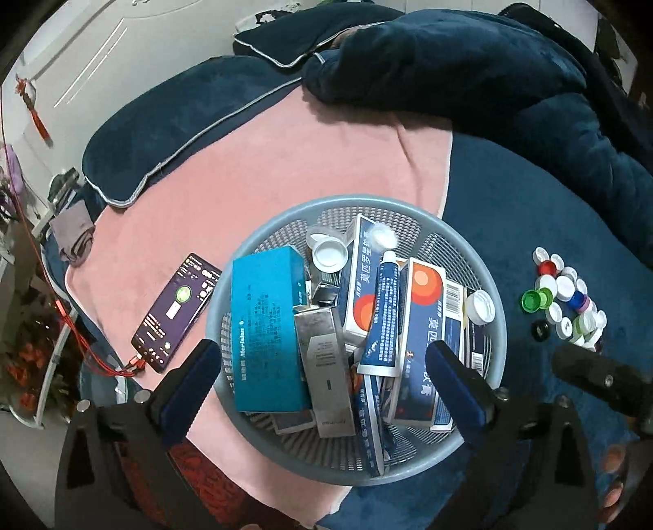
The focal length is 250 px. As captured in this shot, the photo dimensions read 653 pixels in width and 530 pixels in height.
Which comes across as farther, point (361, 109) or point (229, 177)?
point (361, 109)

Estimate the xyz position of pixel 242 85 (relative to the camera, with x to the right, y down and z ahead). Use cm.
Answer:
(-22.2, -49.6, 50.4)

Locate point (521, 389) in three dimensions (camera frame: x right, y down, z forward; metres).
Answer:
(0.224, 0.136, 0.200)

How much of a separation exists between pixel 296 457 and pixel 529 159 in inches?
26.65

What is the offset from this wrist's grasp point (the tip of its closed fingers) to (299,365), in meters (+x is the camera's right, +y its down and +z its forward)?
(-0.017, 0.026, 0.024)

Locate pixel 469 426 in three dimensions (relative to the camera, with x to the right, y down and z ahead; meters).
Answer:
(0.048, 0.051, 0.062)

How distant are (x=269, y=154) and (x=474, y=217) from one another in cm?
36.5

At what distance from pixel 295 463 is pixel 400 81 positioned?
52.3cm

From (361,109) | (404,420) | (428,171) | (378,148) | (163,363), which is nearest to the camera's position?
(404,420)

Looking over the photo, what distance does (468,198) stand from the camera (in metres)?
0.35

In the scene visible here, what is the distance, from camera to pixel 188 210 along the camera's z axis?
34.1 centimetres

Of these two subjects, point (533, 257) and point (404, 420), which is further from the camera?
point (533, 257)

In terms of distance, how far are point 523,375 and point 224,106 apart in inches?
29.16

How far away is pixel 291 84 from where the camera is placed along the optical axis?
549 mm

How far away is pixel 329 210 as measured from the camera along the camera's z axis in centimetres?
24.6

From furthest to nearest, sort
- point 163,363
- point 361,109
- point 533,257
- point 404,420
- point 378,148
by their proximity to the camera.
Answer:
point 361,109 → point 378,148 → point 533,257 → point 163,363 → point 404,420

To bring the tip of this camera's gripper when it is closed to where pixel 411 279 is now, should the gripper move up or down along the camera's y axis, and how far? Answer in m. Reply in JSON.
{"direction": "up", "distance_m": 0.029}

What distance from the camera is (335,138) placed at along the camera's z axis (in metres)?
0.43

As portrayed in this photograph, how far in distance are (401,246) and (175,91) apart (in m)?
0.67

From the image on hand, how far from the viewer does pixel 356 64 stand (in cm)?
30.6

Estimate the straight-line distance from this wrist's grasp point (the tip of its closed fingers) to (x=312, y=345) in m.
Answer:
0.03

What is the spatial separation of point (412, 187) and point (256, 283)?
28.9cm

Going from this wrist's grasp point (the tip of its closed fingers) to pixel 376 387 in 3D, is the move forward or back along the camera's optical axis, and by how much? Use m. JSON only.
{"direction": "forward", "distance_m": 0.027}

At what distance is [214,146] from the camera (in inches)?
16.82

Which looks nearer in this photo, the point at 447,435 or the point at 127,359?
the point at 447,435

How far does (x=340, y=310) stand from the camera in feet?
0.64

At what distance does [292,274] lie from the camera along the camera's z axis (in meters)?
0.19
